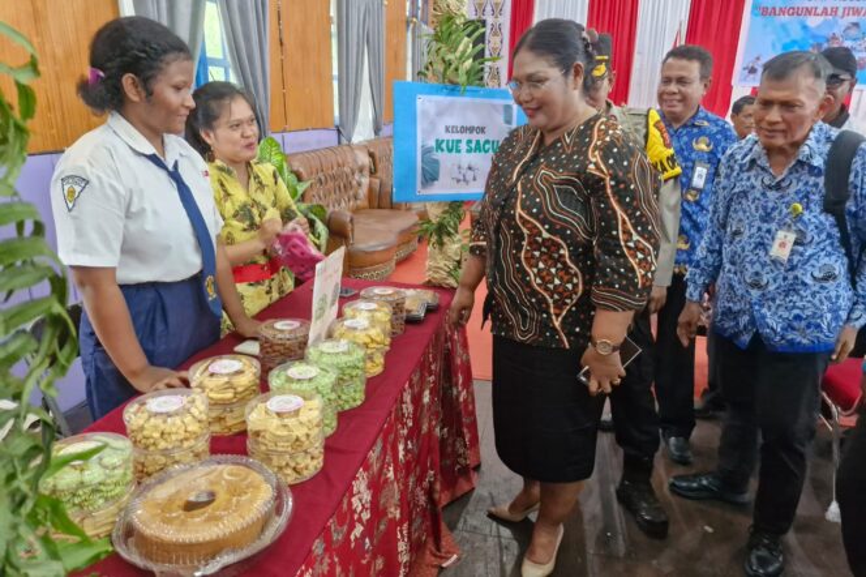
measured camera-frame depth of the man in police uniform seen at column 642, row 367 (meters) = 2.25
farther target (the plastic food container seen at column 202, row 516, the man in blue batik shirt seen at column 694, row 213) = man in blue batik shirt
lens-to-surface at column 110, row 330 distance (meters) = 1.56
